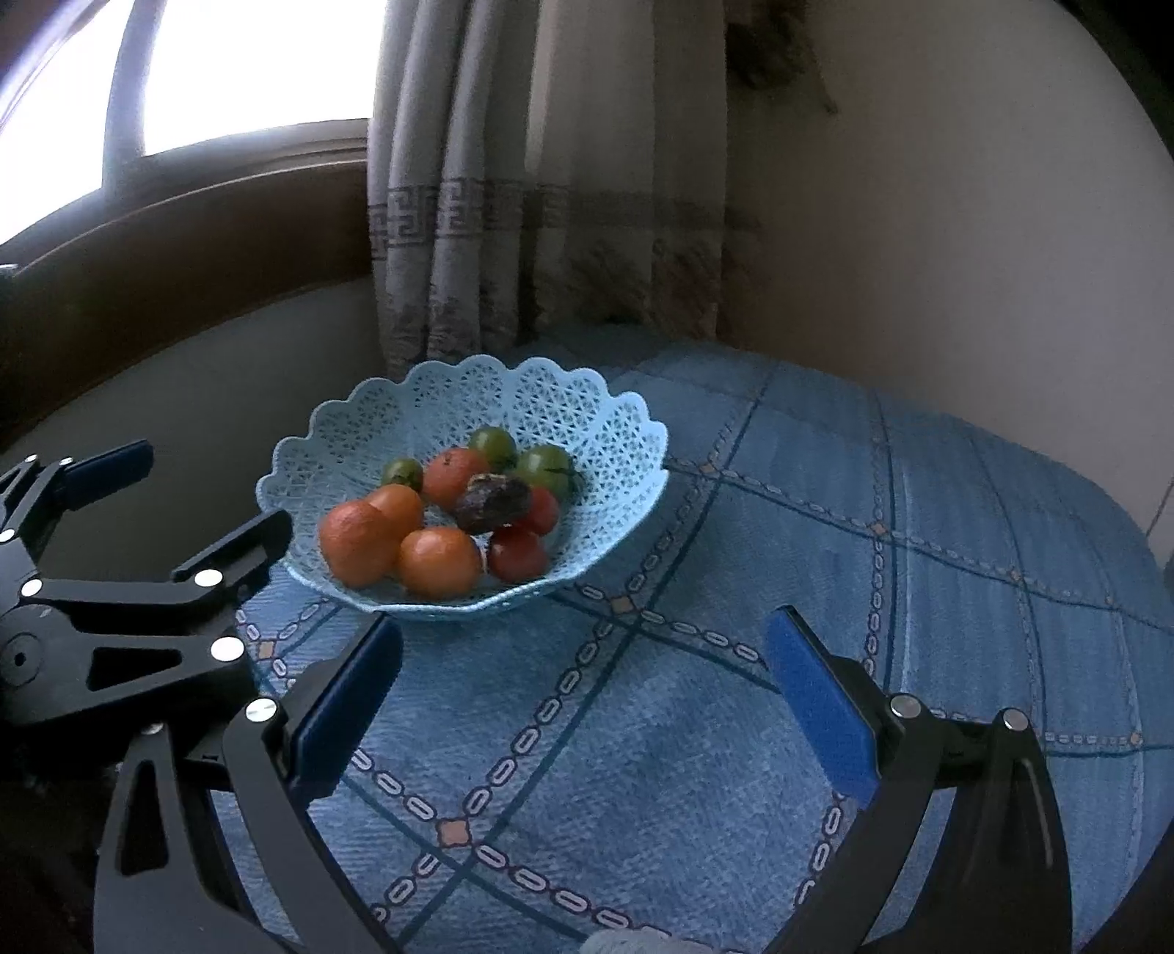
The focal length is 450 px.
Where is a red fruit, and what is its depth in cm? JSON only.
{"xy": [519, 558], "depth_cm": 20.8}
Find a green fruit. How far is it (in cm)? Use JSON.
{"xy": [495, 442], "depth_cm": 27.8}
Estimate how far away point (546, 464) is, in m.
0.249
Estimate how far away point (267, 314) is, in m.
0.287
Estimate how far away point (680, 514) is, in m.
0.263
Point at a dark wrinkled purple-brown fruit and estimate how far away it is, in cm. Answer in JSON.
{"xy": [491, 501], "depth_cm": 19.8}
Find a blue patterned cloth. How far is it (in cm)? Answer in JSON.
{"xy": [585, 759], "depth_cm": 14.7}
